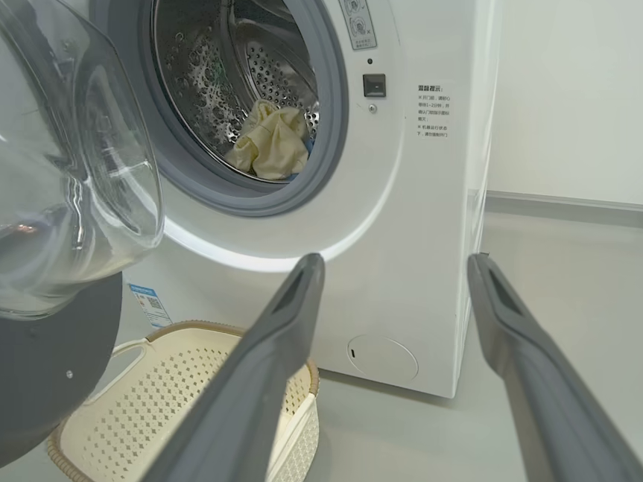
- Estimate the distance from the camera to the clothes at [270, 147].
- Around 23.4 inches.
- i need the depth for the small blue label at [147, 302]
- Around 28.1 inches.
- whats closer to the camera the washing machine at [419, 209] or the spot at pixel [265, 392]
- The spot at pixel [265, 392].
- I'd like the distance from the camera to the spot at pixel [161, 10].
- Around 20.9 inches.
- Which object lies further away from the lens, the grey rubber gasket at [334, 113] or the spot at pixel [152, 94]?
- The spot at pixel [152, 94].
